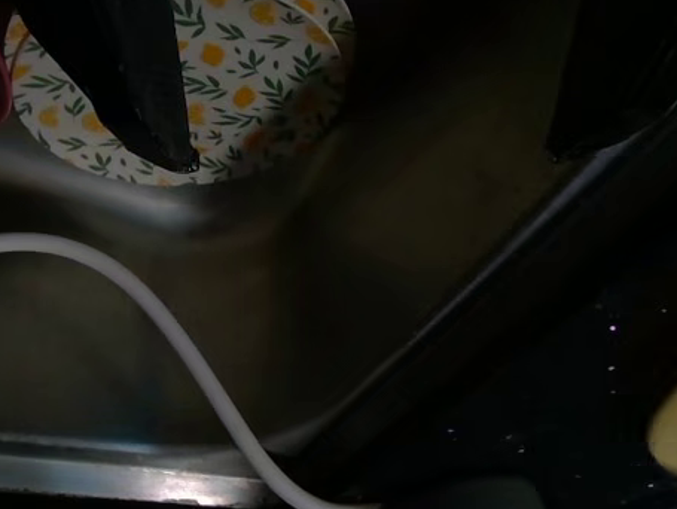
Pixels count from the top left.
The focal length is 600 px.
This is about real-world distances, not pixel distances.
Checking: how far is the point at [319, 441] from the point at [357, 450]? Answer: I'd say 0.023 metres.
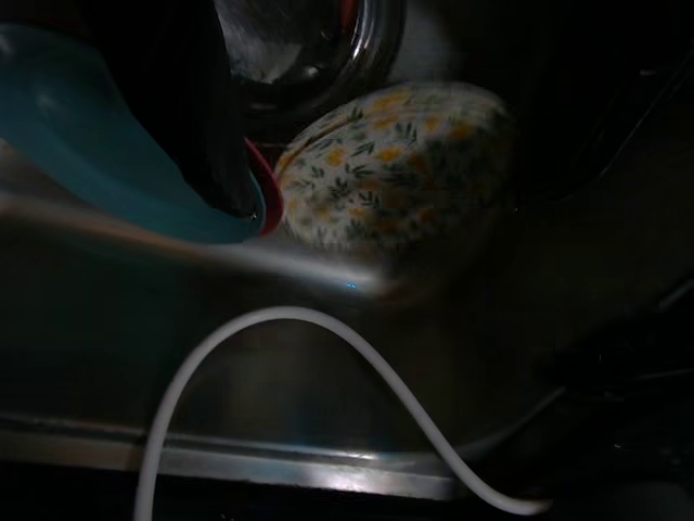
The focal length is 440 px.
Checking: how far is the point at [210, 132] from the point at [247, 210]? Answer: I'd say 0.029 metres.
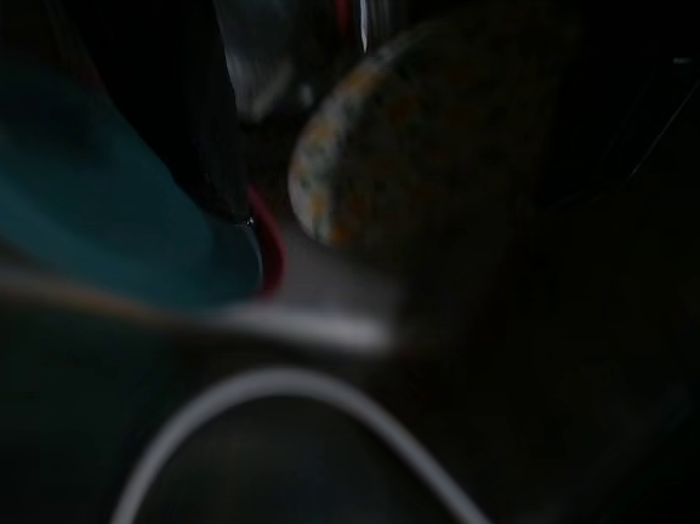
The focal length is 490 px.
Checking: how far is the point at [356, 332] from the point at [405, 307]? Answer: I'd say 0.045 metres.
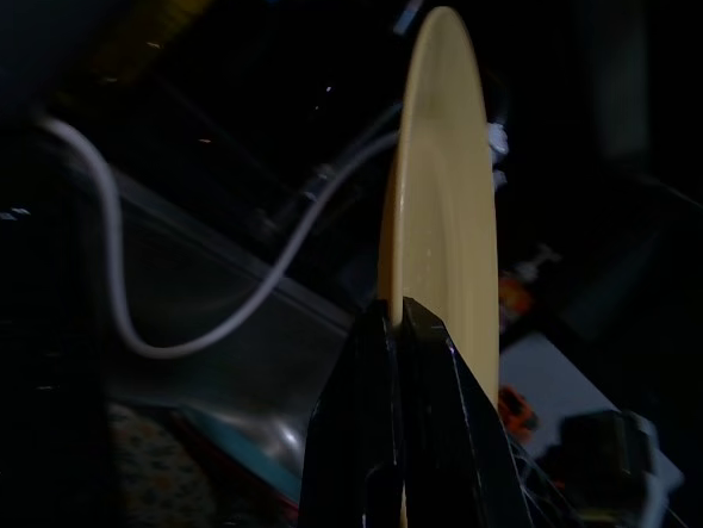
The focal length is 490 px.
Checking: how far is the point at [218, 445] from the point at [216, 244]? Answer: I'd say 0.198 metres.
